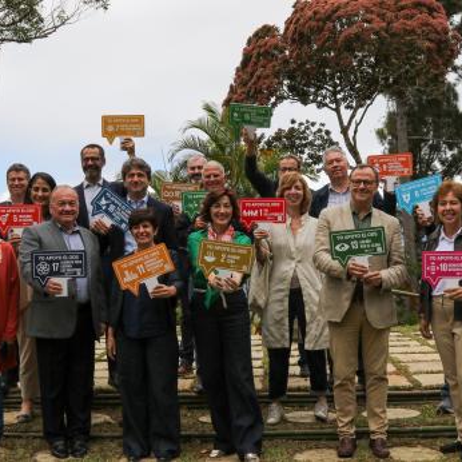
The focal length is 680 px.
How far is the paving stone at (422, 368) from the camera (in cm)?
613.3
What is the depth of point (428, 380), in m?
5.605
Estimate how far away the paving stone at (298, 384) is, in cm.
550.8
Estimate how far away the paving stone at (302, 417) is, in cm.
493.4
